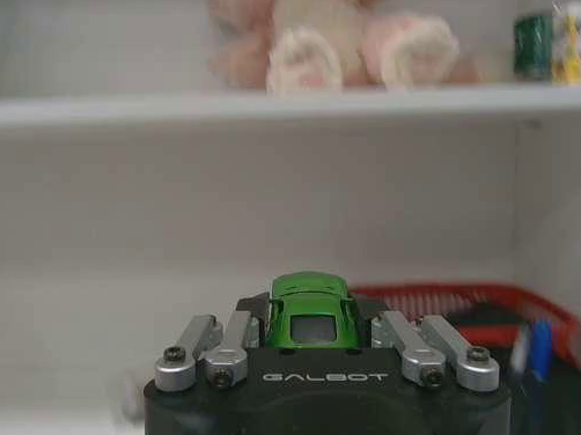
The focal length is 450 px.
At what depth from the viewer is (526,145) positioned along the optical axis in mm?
580

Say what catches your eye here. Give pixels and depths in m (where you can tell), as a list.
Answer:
- car (313,309)
- pink bear (322,10): 0.476 m
- red basket (465,303): 0.615 m

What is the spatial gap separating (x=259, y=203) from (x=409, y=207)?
202mm

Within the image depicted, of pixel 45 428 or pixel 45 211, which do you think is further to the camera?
pixel 45 211

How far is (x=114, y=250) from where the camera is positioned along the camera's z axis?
24.66 inches

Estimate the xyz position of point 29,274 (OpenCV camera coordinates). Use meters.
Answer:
(-0.368, 0.081, 0.633)

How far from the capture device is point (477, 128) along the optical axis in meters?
0.599

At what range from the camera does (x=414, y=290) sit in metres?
0.613

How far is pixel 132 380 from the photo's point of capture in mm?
585

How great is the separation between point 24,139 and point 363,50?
1.470ft

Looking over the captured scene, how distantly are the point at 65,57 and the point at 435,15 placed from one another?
495 mm

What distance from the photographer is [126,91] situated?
0.599 metres

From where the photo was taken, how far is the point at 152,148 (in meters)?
0.607

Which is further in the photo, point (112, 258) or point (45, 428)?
point (112, 258)

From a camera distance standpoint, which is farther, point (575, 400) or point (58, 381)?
point (58, 381)

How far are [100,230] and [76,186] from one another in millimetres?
68

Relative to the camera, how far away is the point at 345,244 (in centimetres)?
62.1

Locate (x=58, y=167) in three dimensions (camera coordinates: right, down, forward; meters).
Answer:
(-0.318, -0.069, 0.613)
